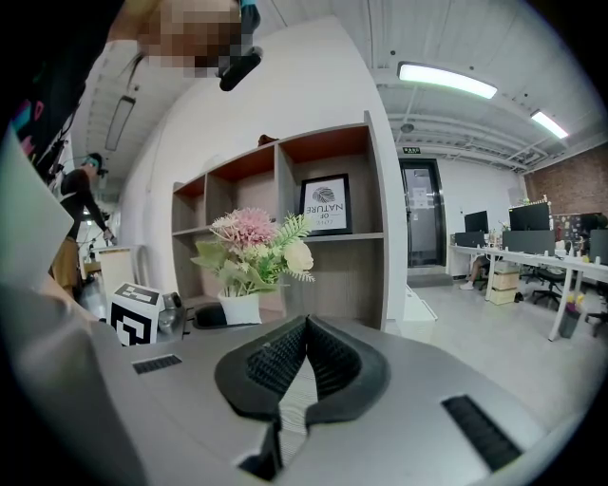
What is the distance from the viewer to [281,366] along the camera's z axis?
7.1cm

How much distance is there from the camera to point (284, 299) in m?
0.397

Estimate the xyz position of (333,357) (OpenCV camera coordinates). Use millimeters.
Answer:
(17, 69, 72)

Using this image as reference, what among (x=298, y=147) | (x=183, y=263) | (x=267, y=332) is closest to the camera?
(x=267, y=332)

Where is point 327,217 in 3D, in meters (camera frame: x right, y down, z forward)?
(0.058, -0.070, 0.391)

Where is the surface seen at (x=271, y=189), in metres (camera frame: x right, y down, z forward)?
(-0.124, -0.189, 0.479)

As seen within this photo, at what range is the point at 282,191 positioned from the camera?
0.375 m

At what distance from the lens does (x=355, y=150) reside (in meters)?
0.379

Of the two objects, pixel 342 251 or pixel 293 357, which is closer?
pixel 293 357

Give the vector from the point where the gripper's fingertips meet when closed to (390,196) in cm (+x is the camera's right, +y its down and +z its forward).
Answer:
(27.0, -19.7, 29.2)

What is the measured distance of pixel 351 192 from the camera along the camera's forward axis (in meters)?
0.410

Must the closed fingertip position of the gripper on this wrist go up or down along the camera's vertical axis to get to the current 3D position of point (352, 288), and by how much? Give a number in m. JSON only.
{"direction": "down", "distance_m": 0.091}

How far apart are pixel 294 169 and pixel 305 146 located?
8.9 centimetres

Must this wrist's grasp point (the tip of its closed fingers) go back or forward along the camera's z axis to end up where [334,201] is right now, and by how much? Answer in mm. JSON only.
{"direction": "forward", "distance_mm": 290}

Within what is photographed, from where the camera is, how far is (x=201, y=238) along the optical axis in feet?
1.944

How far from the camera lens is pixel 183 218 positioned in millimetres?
570

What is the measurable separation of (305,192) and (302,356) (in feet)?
1.374

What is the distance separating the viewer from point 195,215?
0.613m

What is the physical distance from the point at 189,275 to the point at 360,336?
810 millimetres

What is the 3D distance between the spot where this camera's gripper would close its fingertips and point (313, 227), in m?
0.305

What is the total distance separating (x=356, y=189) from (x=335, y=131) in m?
0.174

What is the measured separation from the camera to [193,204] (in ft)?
1.995

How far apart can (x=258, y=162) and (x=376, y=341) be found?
52.4cm

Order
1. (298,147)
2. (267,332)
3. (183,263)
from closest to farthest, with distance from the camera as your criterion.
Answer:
1. (267,332)
2. (298,147)
3. (183,263)

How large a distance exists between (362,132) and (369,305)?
1.658 ft
